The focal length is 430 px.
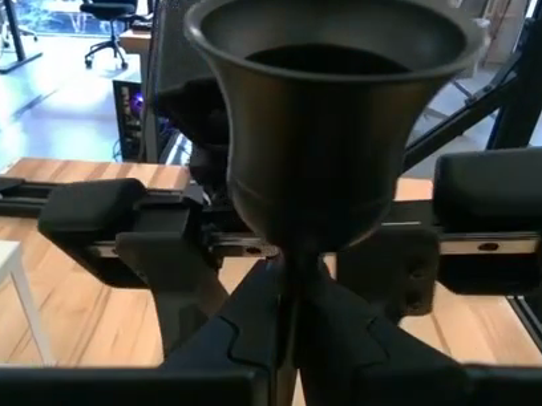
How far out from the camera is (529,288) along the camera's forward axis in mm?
154

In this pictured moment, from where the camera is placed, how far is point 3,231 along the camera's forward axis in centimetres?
61.1

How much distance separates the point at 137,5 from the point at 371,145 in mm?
4792

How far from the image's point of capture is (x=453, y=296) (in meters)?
0.556

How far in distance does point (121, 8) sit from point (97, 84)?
33.24 inches

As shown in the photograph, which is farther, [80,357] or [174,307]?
[80,357]

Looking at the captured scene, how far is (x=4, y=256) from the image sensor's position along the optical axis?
317 millimetres

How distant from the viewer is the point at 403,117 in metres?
0.070

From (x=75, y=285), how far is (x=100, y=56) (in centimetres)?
469.9

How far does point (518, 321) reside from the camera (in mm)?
524

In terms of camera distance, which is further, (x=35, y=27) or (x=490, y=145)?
(x=35, y=27)

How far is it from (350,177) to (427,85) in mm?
19

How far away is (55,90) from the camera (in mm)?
3864

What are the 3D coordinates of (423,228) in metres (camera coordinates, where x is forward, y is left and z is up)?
(0.134, -0.046, -0.008)

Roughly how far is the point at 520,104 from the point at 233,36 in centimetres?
57.3

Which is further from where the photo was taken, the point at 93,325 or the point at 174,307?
the point at 93,325

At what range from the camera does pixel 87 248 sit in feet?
0.516

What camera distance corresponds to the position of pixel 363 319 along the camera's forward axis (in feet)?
0.242

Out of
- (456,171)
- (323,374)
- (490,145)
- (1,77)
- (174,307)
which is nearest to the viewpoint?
(323,374)

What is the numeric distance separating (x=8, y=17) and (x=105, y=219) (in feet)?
17.577

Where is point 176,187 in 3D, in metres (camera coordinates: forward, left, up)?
(0.734, 0.164, 0.026)

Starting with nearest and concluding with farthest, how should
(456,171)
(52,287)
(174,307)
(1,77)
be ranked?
(456,171), (174,307), (52,287), (1,77)

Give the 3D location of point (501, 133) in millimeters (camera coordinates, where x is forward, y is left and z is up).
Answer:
(575, -299, 90)
